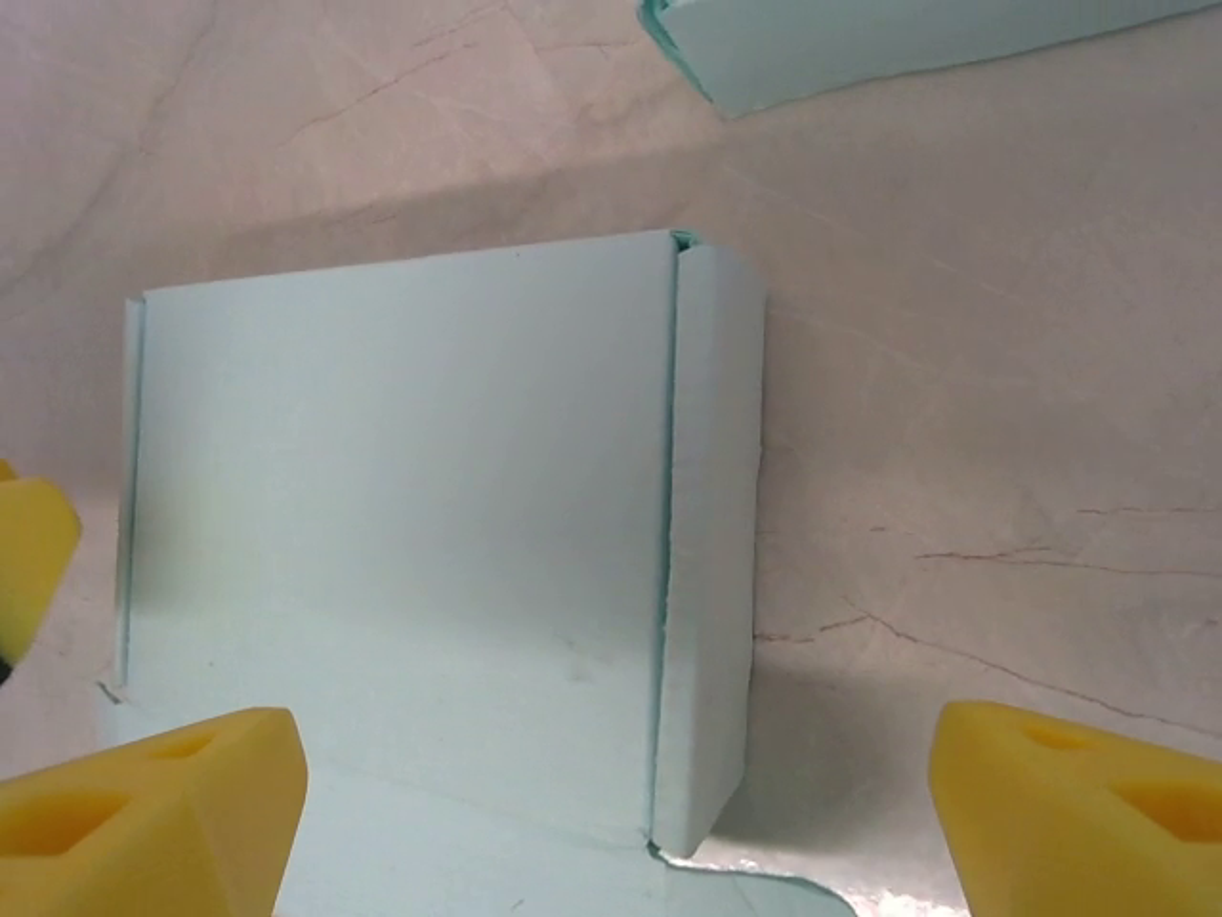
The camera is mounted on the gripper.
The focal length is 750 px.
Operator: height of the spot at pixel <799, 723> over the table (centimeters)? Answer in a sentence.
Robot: Its height is 0.0 centimeters.
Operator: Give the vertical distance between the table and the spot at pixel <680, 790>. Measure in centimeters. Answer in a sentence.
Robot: It's 3.9 centimeters up.
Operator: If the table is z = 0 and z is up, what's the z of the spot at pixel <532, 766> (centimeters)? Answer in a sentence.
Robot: It's 4.0 centimeters up.
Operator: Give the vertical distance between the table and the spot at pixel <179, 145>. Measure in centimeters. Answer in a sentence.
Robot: Its height is 0.0 centimeters.
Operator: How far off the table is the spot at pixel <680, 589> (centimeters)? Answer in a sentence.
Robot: Its height is 4.0 centimeters.
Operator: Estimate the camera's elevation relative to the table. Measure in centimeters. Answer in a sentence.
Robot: The camera is at 15.6 centimeters.
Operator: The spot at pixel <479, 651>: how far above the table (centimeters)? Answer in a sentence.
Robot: Its height is 4.1 centimeters.
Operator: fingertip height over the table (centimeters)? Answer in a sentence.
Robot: I'd estimate 7.2 centimeters.
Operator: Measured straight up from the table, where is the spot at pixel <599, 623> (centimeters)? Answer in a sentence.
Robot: Its height is 4.1 centimeters.
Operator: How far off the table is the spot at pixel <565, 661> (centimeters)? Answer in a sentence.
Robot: It's 4.1 centimeters up.
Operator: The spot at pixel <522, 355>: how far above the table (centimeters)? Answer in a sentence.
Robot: Its height is 4.0 centimeters.
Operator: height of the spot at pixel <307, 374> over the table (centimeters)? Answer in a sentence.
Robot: It's 4.1 centimeters up.
